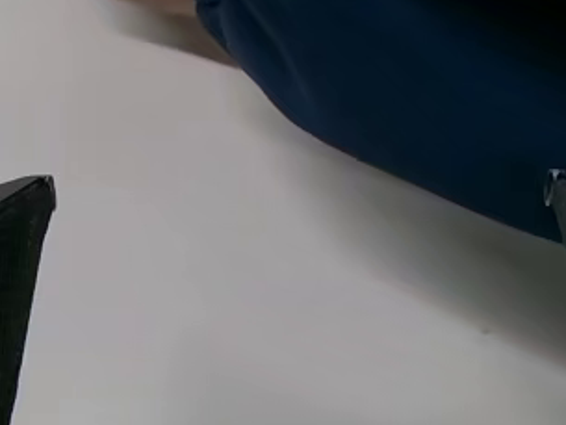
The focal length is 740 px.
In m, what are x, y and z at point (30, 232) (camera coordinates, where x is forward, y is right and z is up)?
(0.094, -0.033, -0.003)

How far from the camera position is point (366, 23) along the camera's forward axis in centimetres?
12.2

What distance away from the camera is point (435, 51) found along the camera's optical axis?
0.116 m

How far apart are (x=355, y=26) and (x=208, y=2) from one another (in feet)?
0.220

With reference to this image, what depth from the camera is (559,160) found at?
0.354 feet

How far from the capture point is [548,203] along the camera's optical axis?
0.112m

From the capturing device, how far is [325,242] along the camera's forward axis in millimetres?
208

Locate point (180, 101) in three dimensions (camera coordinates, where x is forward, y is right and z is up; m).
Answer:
(0.242, -0.034, 0.037)

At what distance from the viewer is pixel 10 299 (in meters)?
0.085

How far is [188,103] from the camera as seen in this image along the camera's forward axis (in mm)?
241

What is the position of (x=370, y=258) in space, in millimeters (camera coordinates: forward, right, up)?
(204, 23, -12)

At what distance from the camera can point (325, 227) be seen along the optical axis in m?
0.211

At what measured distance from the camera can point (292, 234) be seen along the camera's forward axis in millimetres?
210
